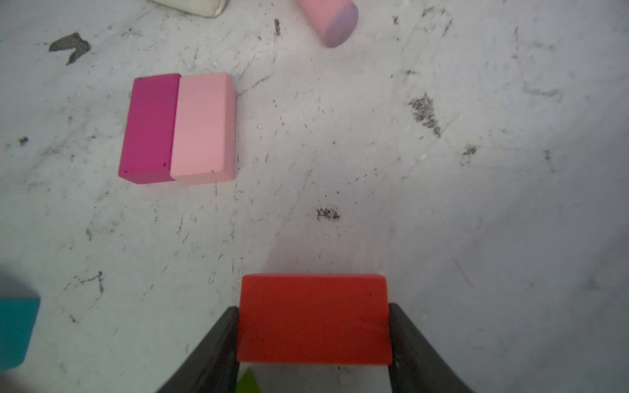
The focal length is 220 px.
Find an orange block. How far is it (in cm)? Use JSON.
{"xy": [315, 318], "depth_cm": 8.5}
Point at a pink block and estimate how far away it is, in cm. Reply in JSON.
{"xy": [147, 145], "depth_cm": 12.1}
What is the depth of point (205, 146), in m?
0.119
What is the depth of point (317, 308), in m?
0.086
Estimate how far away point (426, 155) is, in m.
0.128
